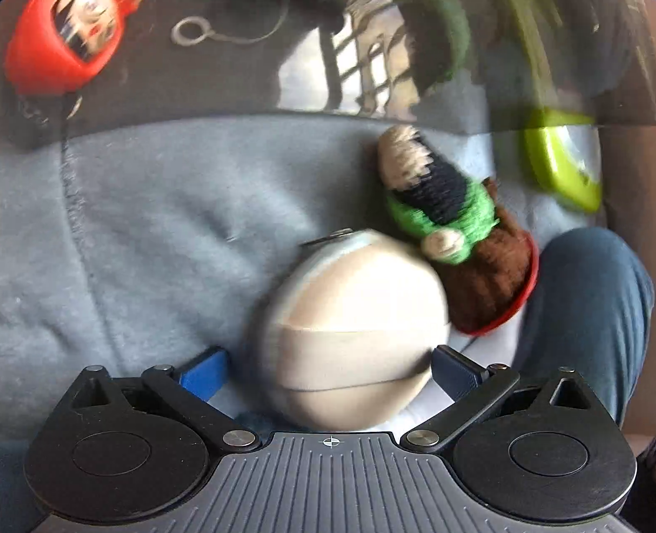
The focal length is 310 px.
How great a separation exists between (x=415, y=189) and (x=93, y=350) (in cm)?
16.3

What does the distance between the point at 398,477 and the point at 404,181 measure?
0.397ft

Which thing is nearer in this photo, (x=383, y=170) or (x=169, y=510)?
(x=169, y=510)

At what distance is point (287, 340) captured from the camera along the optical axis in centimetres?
12.3

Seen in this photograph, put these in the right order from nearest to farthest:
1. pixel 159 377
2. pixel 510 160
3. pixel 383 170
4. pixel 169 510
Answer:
pixel 169 510 → pixel 159 377 → pixel 383 170 → pixel 510 160

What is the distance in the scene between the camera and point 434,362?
135 mm

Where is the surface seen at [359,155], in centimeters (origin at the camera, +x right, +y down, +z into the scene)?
(1.7, -5.9, 15.5)

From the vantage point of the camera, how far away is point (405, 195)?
5.46 inches

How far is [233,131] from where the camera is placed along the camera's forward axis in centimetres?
12.4

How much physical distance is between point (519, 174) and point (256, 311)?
0.738 feet

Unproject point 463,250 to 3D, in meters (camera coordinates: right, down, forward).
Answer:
(0.066, -0.008, 0.140)

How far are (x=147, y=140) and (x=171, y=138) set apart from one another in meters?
0.011

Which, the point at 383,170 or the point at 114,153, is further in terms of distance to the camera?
the point at 383,170

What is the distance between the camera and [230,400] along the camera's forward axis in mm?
137

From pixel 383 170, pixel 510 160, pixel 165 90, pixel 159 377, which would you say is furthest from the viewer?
pixel 510 160

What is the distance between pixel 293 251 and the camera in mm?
145

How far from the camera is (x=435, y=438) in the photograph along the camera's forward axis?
60mm

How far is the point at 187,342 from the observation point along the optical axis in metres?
0.124

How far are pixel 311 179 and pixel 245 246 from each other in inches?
1.76

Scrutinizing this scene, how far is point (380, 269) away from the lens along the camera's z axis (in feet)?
0.438

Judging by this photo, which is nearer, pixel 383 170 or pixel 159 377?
pixel 159 377

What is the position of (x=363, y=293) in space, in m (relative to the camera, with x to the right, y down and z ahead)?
(0.015, 0.011, 0.129)

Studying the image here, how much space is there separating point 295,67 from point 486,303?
0.524ft
